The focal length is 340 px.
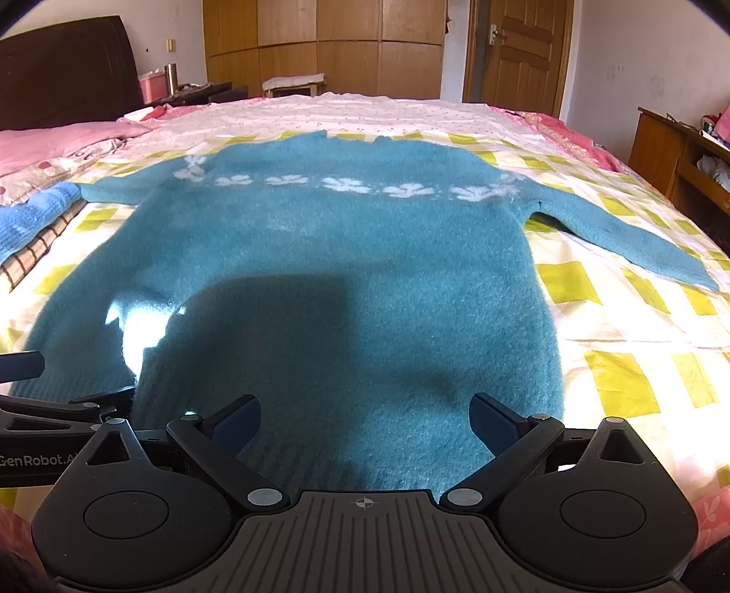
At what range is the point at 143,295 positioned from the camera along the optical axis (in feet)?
0.753

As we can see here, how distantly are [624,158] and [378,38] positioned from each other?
1.837 meters

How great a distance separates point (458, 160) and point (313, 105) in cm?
70.5

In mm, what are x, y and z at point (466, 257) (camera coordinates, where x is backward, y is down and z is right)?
(-270, -48, 84)

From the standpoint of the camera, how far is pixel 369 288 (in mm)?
236

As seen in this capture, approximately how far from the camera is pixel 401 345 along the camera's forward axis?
207mm

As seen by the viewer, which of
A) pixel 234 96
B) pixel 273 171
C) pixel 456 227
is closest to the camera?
pixel 456 227

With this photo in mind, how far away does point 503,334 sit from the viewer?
204 millimetres

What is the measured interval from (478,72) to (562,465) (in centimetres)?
304.4

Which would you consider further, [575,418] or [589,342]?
[589,342]

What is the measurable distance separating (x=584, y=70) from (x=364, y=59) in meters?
1.876

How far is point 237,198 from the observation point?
13.39 inches

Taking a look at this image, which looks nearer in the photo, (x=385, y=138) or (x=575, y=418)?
(x=575, y=418)

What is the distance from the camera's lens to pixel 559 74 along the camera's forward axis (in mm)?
2038

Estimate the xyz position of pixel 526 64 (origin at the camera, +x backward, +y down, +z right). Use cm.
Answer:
(-196.9, -204.0, 130.3)

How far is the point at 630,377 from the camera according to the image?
0.185 metres

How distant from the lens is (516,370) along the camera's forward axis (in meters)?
0.179

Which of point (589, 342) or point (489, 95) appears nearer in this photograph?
point (589, 342)

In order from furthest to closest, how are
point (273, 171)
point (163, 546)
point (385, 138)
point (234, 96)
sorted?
point (234, 96) > point (385, 138) > point (273, 171) > point (163, 546)

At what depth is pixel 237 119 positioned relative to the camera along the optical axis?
81.6 cm

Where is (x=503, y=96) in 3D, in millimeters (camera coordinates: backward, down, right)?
(-2177, -1782, 1123)

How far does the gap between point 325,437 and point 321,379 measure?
0.116 ft

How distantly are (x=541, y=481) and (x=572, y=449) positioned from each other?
0.027 m
